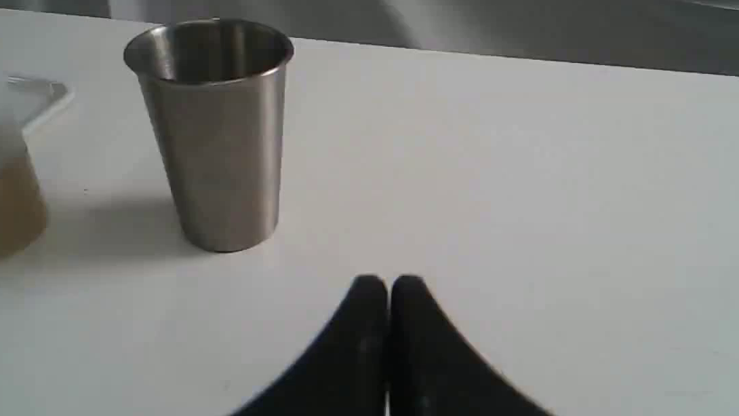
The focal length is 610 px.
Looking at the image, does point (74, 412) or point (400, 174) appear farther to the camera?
point (400, 174)

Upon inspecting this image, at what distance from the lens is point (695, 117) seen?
586mm

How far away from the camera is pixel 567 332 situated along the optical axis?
34.7 centimetres

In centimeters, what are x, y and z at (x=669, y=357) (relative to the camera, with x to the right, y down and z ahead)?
(16.7, 8.3, 33.8)

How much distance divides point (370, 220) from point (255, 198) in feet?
0.289

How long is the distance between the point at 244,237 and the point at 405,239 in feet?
0.344

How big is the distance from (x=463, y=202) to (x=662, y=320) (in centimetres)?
15.1

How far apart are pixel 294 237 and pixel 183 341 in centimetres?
10.2

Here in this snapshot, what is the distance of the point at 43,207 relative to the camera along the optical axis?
0.388 m

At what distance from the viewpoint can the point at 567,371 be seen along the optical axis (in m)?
0.324

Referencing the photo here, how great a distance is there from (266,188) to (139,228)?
0.091 meters

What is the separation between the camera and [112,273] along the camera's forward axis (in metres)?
0.359

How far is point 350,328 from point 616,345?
11.42 inches

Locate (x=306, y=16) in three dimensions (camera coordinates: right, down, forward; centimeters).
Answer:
(-12.2, -37.3, 117.7)

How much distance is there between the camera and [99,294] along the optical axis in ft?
1.133

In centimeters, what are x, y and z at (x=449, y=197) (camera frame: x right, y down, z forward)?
(5.9, -0.8, 44.7)

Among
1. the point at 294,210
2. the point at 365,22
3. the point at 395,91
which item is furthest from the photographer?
the point at 365,22

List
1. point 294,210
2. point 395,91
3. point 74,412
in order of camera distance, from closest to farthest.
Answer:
point 74,412
point 294,210
point 395,91

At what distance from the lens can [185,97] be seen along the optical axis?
30.4cm

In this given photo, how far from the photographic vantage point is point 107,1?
1240 millimetres

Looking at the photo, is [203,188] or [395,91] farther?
[395,91]

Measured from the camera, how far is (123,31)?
0.651 meters

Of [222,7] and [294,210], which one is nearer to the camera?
[294,210]
